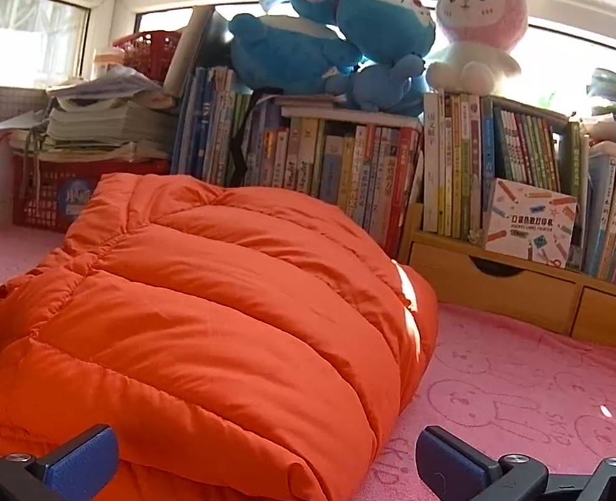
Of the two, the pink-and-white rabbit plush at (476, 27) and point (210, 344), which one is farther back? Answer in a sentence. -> The pink-and-white rabbit plush at (476, 27) sits farther back.
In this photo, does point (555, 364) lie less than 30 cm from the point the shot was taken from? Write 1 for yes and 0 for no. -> 0
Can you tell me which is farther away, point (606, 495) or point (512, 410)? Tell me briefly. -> Farther: point (512, 410)
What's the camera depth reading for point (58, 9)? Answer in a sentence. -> I'd say 84.9 cm.
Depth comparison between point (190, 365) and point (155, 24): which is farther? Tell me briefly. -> Probably point (155, 24).
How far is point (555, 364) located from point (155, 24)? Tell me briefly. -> About 104.6 cm, straight-line.
